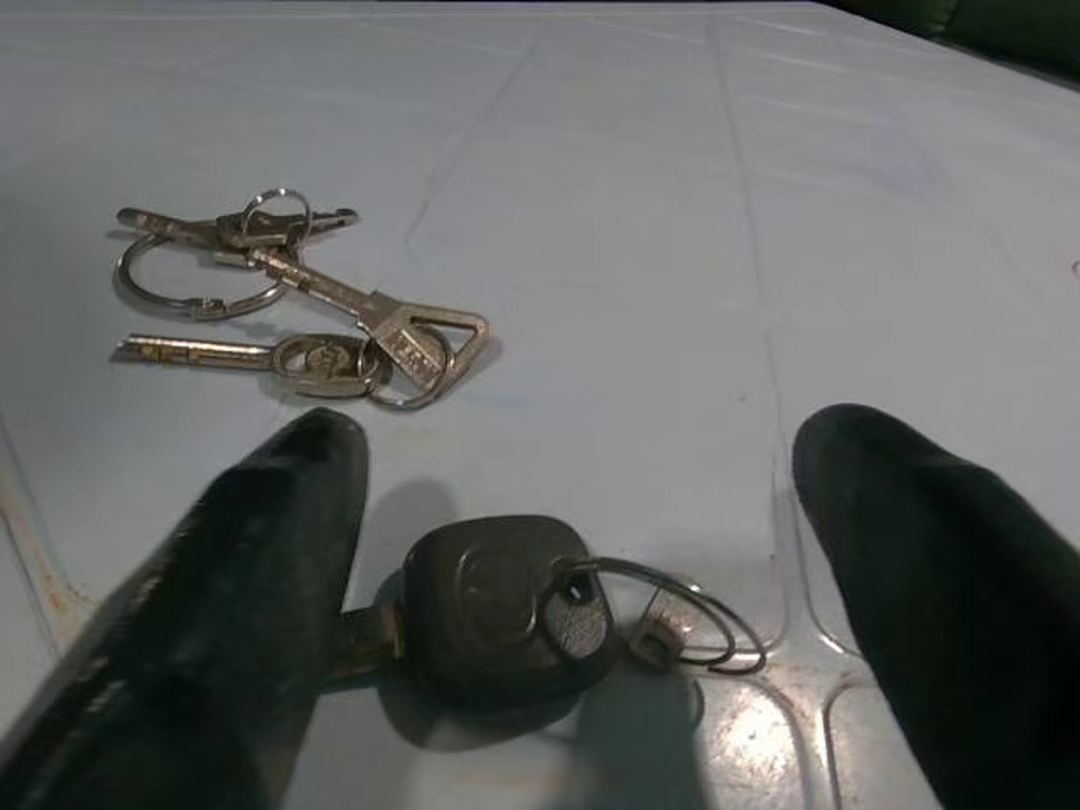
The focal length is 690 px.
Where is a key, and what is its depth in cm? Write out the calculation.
Location: (475, 628)
Edge pixels: (453, 525), (487, 714)
Span in the image = sqrt((487 - 453)^2 + (714 - 525)^2) = 192 px
True span: about 2.9 cm
Depth = focal length * true span / span in the image = 690 * 2.9 / 192 = 10.4 cm
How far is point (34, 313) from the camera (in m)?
0.15
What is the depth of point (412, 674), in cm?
10.3
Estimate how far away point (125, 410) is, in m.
0.13
